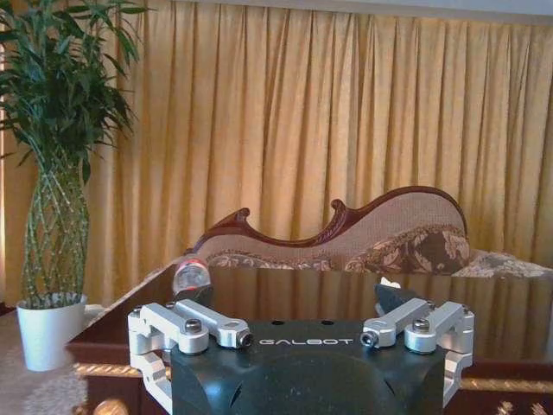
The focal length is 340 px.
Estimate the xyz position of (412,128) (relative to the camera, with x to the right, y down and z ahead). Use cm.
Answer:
(102.1, -63.5, 257.9)

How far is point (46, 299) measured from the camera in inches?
72.19

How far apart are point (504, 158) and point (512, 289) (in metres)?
2.260

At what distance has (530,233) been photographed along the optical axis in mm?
2656

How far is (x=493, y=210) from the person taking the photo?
2611 mm

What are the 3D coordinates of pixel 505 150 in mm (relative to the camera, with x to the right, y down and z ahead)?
(1735, -474, 2585)

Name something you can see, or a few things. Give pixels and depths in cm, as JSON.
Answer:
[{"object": "bottle", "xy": [191, 277], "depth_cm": 57.7}]

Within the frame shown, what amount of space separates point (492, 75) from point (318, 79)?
4.448ft

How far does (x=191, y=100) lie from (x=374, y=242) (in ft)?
5.373

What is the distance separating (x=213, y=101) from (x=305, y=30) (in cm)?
85.3

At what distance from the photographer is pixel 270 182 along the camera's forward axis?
256.5 cm

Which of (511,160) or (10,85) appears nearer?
(10,85)

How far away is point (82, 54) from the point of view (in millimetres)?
1912

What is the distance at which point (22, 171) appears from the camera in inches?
96.26

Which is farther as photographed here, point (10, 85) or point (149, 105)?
point (149, 105)

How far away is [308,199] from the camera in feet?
8.407

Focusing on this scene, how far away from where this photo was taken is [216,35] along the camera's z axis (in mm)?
2466

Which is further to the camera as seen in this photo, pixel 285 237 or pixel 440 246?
pixel 285 237
